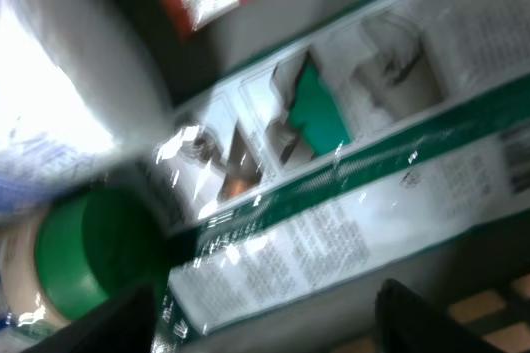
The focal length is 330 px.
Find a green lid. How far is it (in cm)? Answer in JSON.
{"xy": [99, 241], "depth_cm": 13.9}
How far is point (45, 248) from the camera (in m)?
0.134
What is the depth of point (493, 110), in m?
0.155
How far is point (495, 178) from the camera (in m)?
0.165
